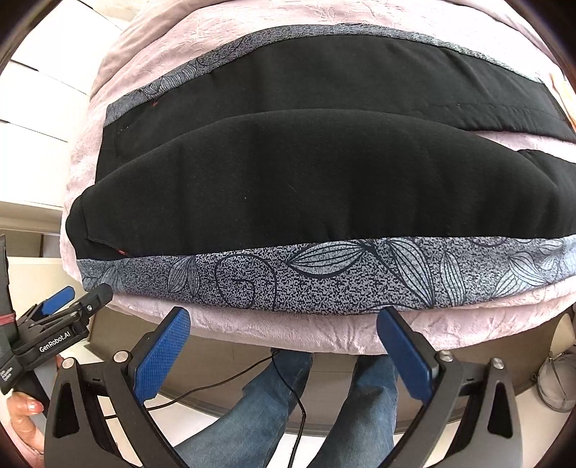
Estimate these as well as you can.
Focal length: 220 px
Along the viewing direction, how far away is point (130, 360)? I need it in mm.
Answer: Somewhere near 61 mm.
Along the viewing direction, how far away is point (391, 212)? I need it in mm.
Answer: Somewhere near 132 mm.
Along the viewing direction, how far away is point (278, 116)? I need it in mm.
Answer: Somewhere near 143 mm.
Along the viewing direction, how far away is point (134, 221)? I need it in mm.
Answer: Somewhere near 188 mm.
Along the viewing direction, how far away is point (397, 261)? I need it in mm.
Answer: Somewhere near 132 mm.
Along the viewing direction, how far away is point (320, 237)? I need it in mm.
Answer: Somewhere near 149 mm.
